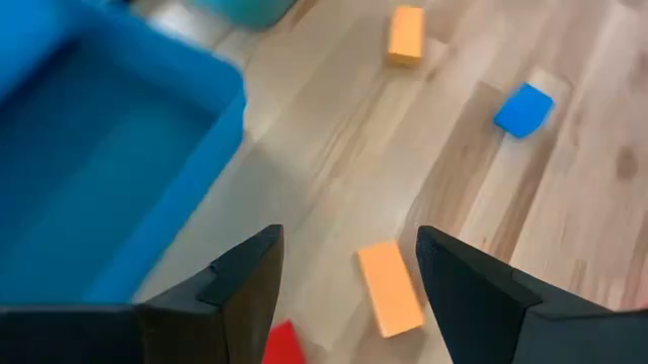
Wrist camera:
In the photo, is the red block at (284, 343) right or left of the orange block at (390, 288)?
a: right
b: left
b

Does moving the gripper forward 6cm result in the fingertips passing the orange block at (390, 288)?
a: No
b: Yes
a

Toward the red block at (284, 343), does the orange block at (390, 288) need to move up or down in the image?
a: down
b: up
a

